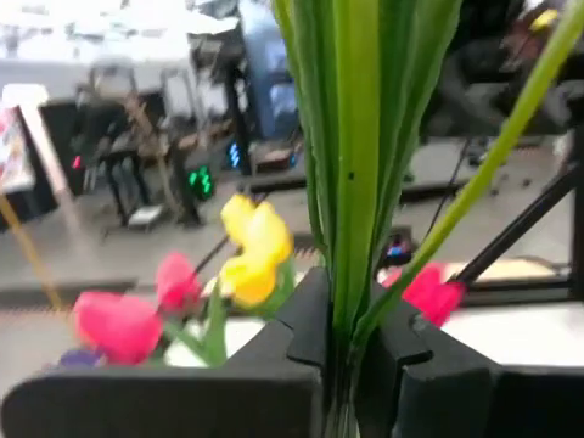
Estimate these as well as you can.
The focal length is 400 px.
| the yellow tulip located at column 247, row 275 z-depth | 0.284 meters |
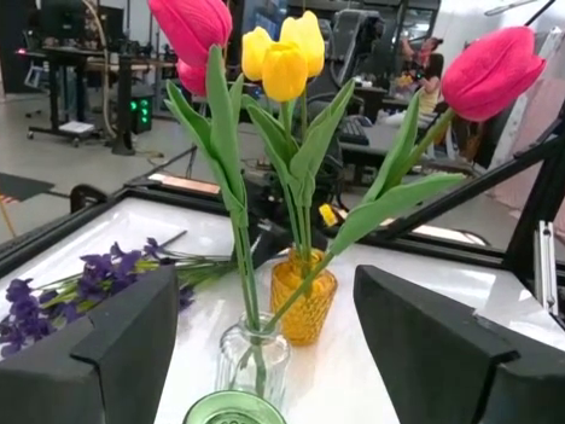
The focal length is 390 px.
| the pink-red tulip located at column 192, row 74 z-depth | 0.211 meters |
